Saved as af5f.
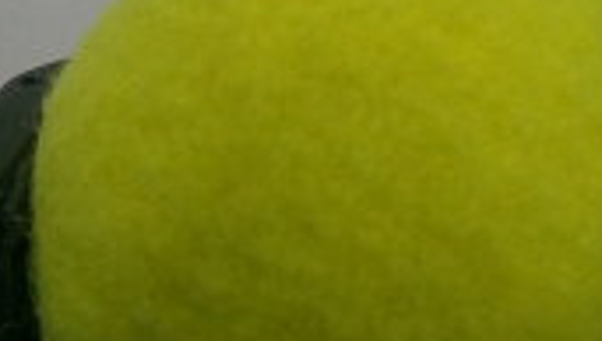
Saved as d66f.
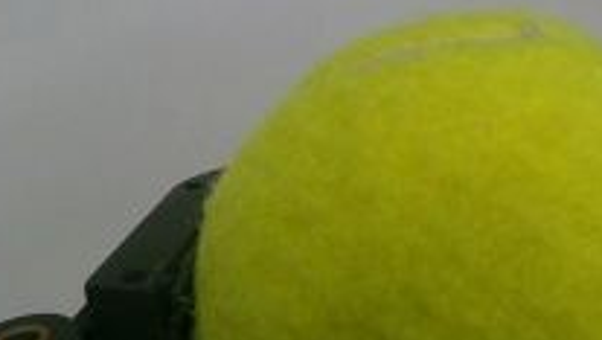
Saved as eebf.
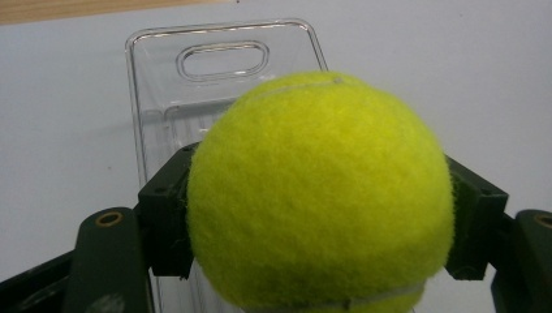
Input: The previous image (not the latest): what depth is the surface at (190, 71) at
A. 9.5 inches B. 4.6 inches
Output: A
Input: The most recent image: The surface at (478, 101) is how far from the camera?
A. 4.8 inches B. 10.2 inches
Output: B
